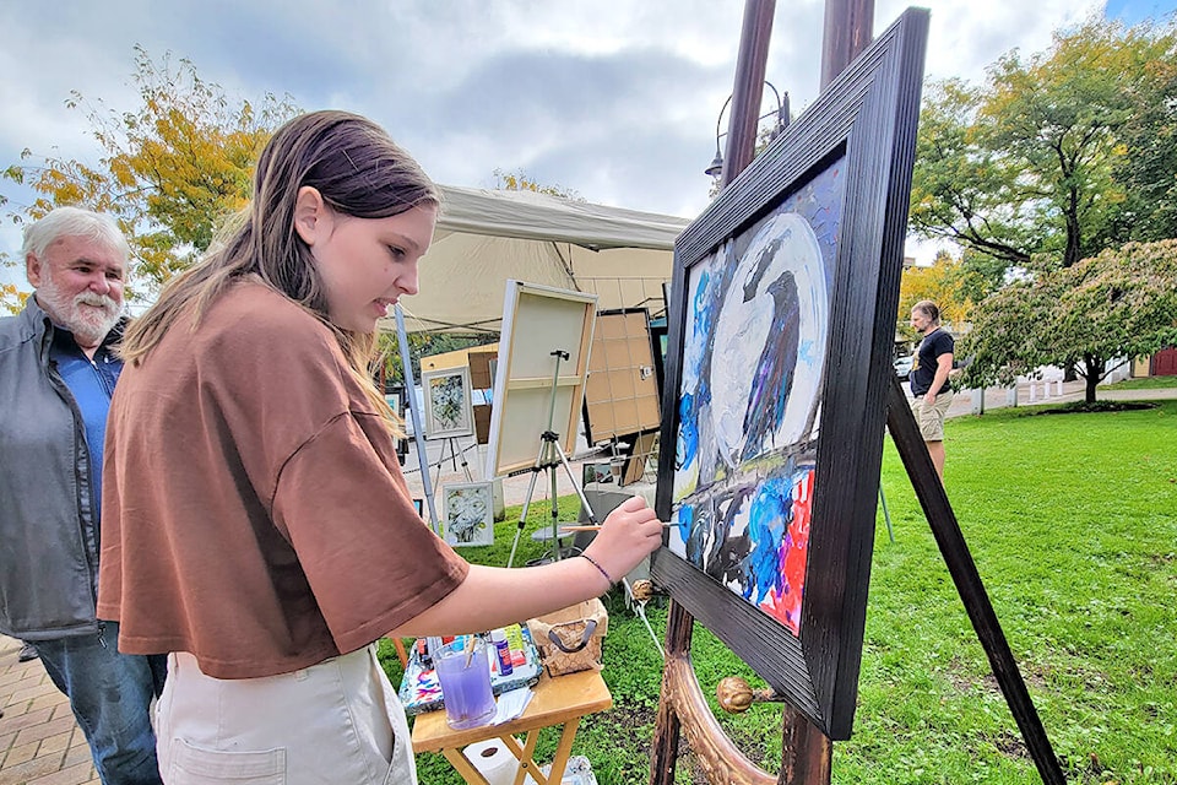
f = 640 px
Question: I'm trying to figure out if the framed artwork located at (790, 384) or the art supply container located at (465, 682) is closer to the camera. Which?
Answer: the framed artwork

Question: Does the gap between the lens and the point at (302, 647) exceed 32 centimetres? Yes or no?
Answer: yes

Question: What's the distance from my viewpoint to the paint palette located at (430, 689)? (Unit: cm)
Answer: around 153.9 centimetres

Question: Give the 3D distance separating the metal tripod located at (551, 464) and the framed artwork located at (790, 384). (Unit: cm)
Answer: around 206.2 centimetres

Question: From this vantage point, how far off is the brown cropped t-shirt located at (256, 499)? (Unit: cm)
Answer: around 74.5 centimetres

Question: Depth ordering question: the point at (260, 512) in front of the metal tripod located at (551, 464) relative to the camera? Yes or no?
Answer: yes

